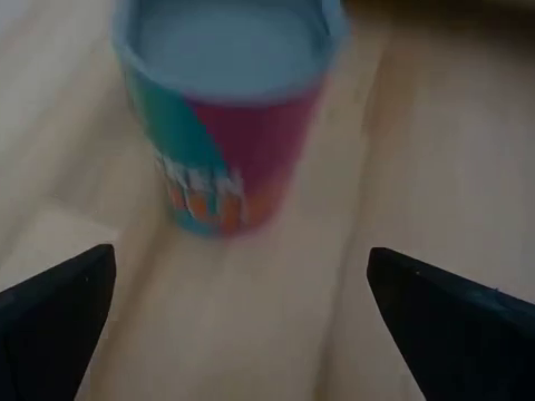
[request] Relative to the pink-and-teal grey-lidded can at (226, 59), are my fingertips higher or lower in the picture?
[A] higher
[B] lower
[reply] B
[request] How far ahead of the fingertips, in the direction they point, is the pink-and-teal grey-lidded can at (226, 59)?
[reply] 1.1 centimeters
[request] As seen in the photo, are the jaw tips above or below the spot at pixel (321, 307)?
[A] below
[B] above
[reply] B
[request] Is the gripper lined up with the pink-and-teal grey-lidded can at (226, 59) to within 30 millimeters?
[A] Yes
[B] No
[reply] B
